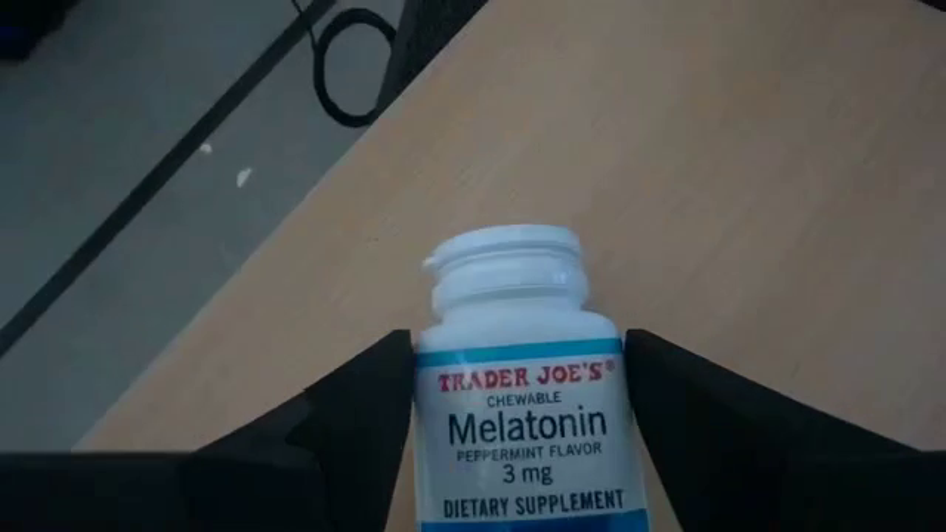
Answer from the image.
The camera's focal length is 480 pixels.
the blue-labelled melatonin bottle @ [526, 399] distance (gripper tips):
0.021 m
